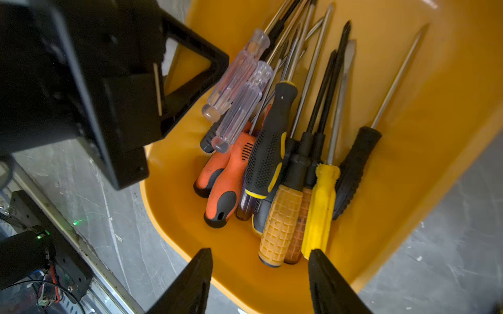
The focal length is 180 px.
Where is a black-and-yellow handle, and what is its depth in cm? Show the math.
Position in the image: (268, 152)
Edges: (259, 135), (284, 143)
Size in pixels = sqrt((284 - 259)^2 + (143 - 135)^2) = 26 px
True size: about 2.0 cm
Distance from the camera = focal length * true size / size in pixels = 180 * 2.0 / 26 = 13.8 cm
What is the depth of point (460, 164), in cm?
7.6
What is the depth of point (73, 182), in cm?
26.8
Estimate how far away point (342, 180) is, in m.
0.137
